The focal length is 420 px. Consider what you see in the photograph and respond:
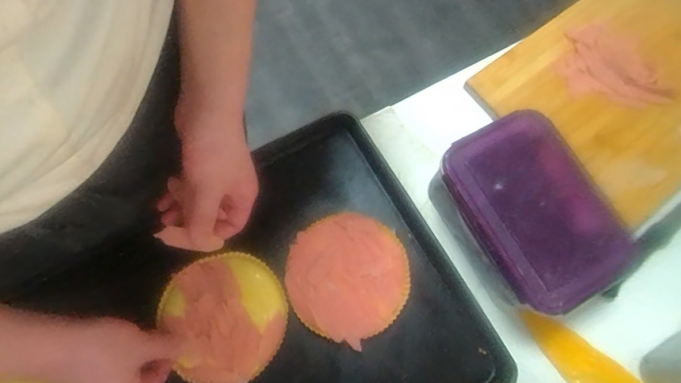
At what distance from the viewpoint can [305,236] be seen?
1.704ft

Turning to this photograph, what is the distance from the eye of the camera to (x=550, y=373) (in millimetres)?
517

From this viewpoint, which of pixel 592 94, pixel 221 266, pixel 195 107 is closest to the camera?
pixel 195 107

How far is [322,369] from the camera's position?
52.9 cm

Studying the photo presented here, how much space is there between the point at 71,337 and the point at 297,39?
1501 mm

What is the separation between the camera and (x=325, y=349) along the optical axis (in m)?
0.53

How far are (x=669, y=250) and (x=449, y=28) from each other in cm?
134.9

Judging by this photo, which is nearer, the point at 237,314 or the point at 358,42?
the point at 237,314

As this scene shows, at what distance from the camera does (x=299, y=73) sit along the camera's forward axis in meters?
1.59

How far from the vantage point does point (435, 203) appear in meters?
0.57

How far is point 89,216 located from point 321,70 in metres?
1.32

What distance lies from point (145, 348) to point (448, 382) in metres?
0.34

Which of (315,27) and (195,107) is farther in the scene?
(315,27)

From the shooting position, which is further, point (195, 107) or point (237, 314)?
point (237, 314)

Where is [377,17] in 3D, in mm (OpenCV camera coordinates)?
(149, -697, 1696)

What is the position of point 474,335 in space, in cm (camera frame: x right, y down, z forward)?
(16.0, 17.3, 50.8)

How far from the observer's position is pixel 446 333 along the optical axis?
0.52 meters

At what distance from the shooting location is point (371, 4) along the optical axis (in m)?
1.72

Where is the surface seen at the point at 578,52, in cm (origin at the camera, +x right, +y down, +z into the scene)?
(35.9, -21.0, 63.7)

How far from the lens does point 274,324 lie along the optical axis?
0.49 metres

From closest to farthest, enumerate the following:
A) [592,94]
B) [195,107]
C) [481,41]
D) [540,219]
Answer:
[195,107] → [540,219] → [592,94] → [481,41]

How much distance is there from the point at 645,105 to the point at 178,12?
63.0 cm

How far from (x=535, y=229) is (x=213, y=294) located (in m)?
0.37
